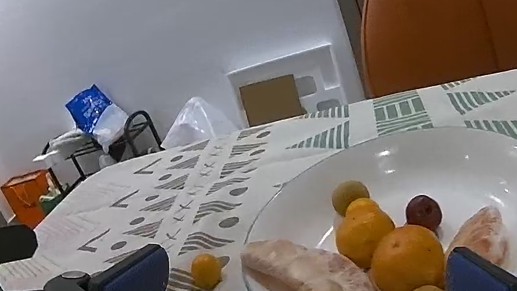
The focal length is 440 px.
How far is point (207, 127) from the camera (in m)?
1.728
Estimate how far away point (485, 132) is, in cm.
30.2
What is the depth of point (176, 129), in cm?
175.1
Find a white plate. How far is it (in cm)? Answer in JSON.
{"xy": [514, 156], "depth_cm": 27.4}
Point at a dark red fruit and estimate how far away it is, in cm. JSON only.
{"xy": [424, 212], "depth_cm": 27.4}
